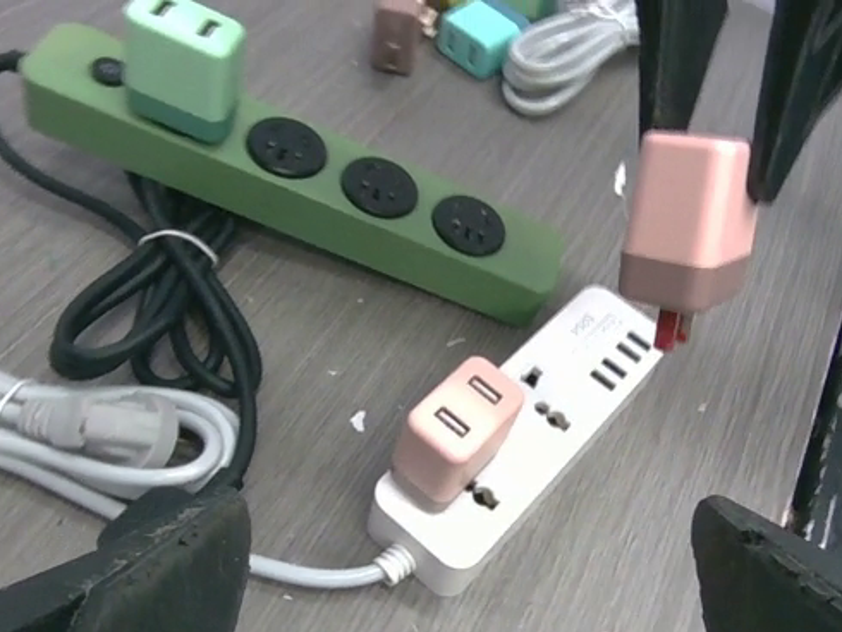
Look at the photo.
> With a horizontal ruler's zero at the left edge of the photo, which has the larger reading, the white power strip at (579, 368) or the green power strip at (291, 176)?
the white power strip
> Which direction, left or right as seen in the image, should the plug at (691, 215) be nudged to get it closer to the green power strip at (291, 176)?
left
> Suppose the image is rotated 180 degrees. Which of the plug or the white power strip at (579, 368) would end up nearer the bottom edge?
the plug
> If the white power strip at (579, 368) were slid sideways to the farther side edge of the photo, which edge would it reach, right or left?
left
> If the plug and the white power strip at (579, 368) were lined up directly in front of the lens without changing how far each is from it, which would be at least partly hidden, the plug or the white power strip at (579, 368)?
the white power strip
> If you kept only the pixel columns with index above width / 2, would the plug still be visible?
yes
